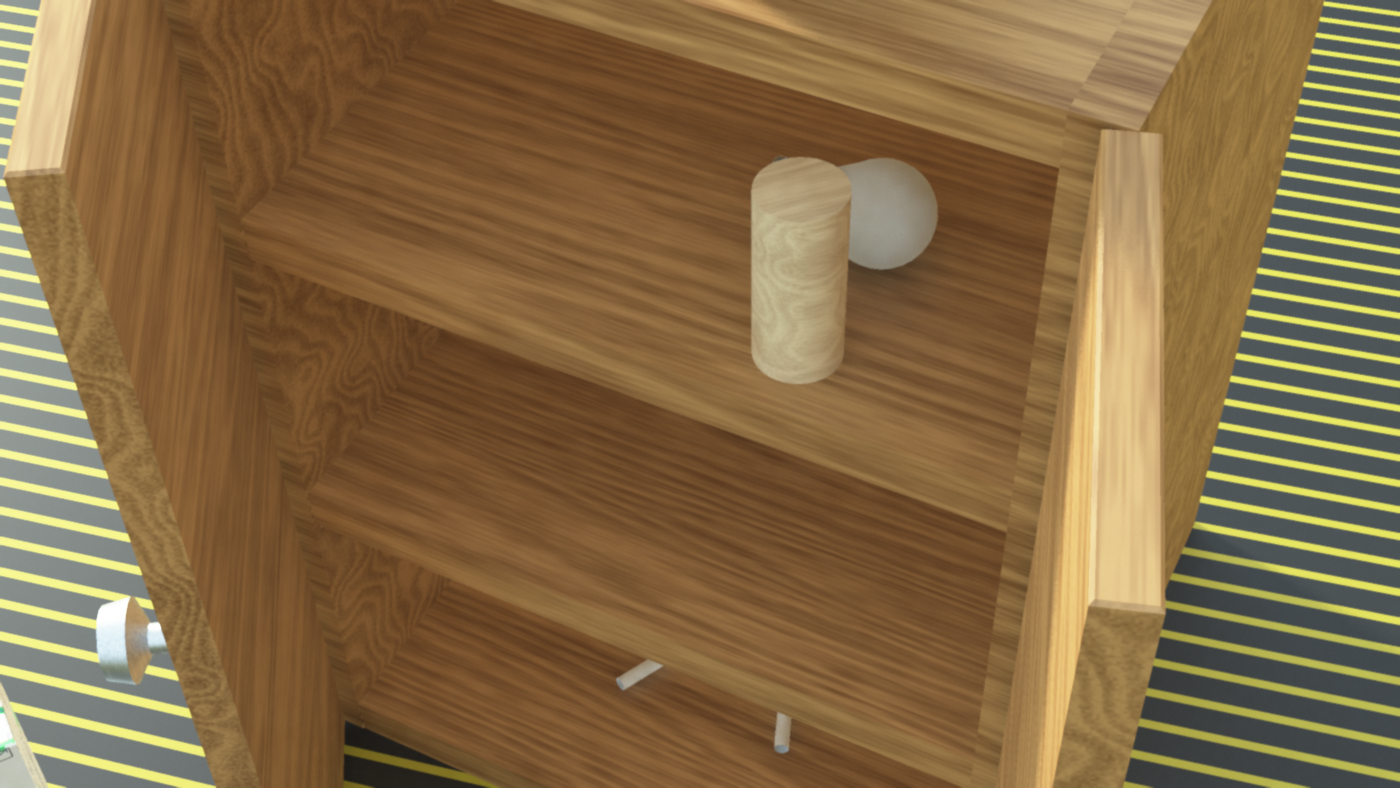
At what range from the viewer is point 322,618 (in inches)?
32.01

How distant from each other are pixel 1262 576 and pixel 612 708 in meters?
0.303

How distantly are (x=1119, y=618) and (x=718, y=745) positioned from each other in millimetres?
479

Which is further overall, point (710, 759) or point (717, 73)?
point (710, 759)

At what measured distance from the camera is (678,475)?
2.479 ft

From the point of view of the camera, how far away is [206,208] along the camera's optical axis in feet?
2.092

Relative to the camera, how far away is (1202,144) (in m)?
0.562

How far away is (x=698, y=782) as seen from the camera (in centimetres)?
82.1

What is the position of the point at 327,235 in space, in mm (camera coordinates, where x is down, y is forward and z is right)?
(-51, 648, -120)

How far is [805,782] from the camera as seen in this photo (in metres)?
0.820

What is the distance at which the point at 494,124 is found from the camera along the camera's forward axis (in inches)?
27.01

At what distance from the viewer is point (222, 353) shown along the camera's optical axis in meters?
0.644

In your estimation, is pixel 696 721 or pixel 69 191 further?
pixel 696 721

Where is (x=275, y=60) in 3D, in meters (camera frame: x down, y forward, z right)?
(-0.107, 0.643, -0.136)

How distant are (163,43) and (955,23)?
0.791ft

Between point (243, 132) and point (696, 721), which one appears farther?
point (696, 721)

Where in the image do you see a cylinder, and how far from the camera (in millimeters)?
(799,268), 565 millimeters

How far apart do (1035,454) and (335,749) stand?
0.388 m
